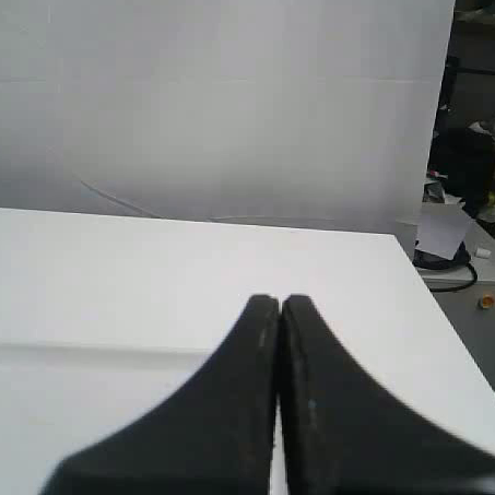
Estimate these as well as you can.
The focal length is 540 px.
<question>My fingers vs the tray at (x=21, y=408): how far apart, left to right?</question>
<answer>left 17.6 cm</answer>
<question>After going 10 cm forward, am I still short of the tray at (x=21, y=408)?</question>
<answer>yep</answer>
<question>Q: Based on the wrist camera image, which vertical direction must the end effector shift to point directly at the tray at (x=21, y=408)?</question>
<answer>down</answer>
